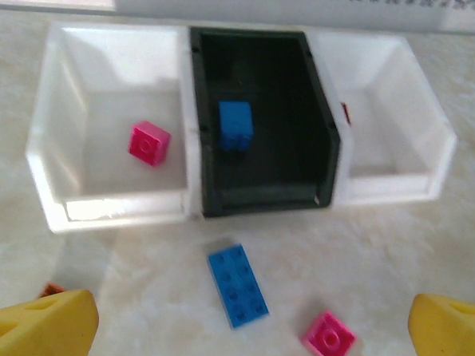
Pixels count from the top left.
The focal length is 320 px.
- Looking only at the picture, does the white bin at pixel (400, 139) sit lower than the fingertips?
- No.
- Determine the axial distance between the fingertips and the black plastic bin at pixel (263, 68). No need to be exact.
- Looks like 307 millimetres.
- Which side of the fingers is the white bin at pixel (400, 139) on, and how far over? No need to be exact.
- I'd say 170 millimetres to the right.
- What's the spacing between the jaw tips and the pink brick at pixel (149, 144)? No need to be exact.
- It measures 238 millimetres.
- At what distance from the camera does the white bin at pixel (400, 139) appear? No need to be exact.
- Approximately 359 millimetres.
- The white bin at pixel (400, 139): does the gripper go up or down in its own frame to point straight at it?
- For pointing at the white bin at pixel (400, 139), the required vertical shift in the gripper's own frame is down.
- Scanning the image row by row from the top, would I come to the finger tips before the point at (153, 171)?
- No.
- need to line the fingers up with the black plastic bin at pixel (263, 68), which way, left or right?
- Right, as far as I can tell.
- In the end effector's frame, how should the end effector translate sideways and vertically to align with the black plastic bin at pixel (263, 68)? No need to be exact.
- The gripper should go 12 millimetres to the right and 45 millimetres up.
